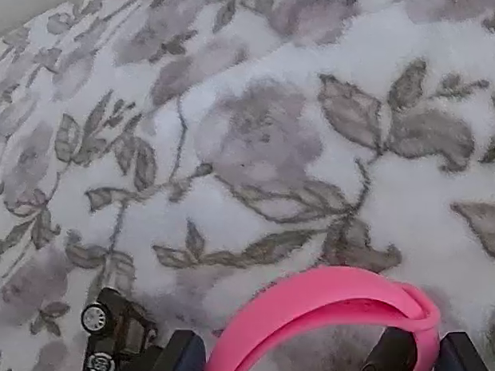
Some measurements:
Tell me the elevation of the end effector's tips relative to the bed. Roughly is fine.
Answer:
The tool tip's height over the bed is 0.04 m.
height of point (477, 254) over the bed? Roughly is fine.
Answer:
Relative to the bed, the height of point (477, 254) is 0.00 m.
